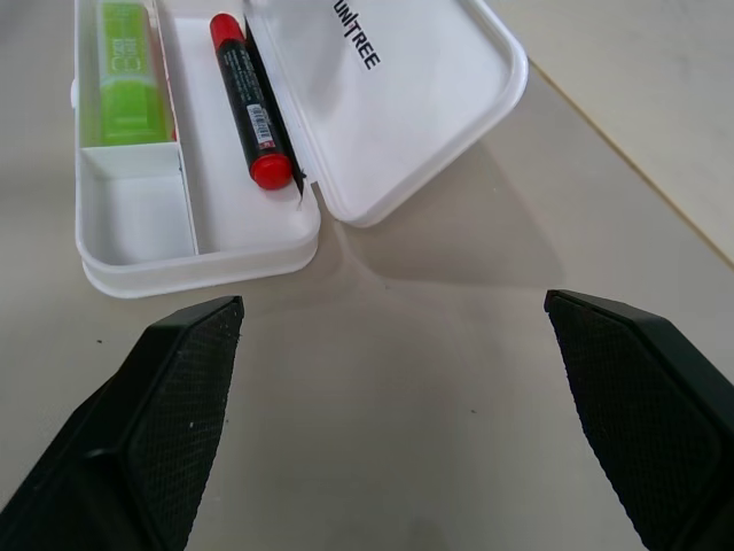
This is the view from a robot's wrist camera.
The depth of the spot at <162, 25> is ten inches.
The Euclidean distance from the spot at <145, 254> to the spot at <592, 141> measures ten inches.
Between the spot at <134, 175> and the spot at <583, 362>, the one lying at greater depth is the spot at <134, 175>.
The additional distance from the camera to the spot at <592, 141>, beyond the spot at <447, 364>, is five inches.
